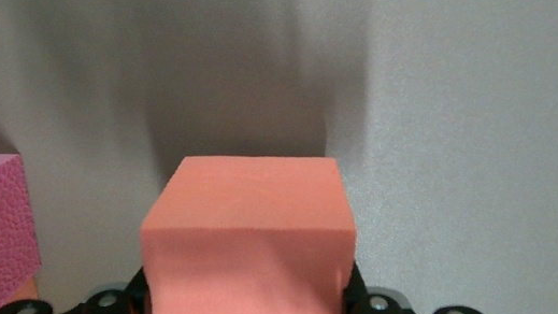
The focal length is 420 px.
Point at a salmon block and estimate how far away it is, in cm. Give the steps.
Pixel: (249, 237)
Opposite edges: (144, 263), (352, 263)
Apparent span = 352 − 144 = 208 px
Real span ≈ 5.9 cm
Depth = focal length × real span ÷ apparent span = 420 × 5.9 ÷ 208 = 11.9 cm
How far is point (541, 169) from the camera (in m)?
0.184
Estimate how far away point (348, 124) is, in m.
0.181
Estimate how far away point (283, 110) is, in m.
0.180
